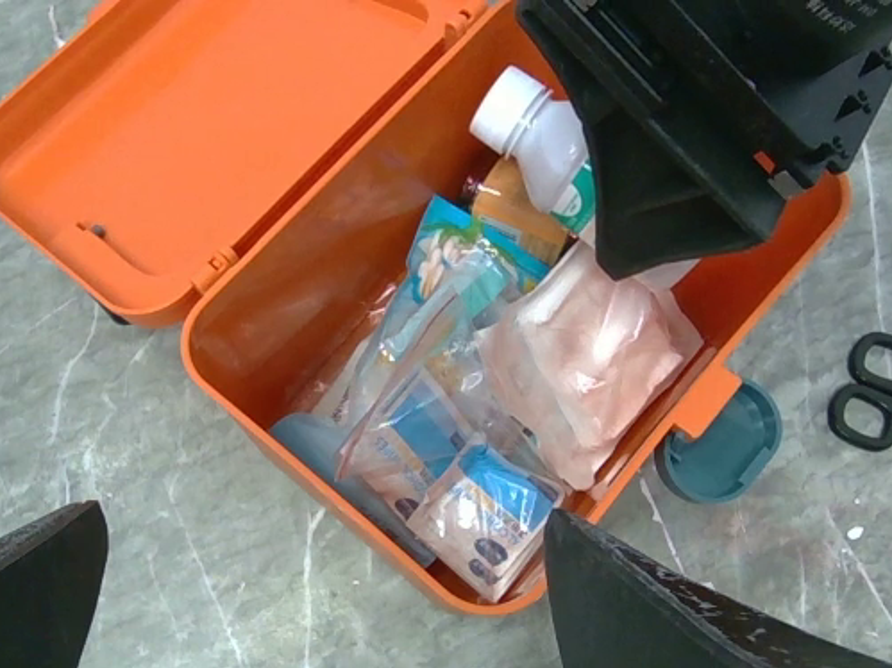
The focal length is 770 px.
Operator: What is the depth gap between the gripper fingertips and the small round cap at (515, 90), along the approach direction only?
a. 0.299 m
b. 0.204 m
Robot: b. 0.204 m
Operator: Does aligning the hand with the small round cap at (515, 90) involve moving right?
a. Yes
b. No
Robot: a. Yes
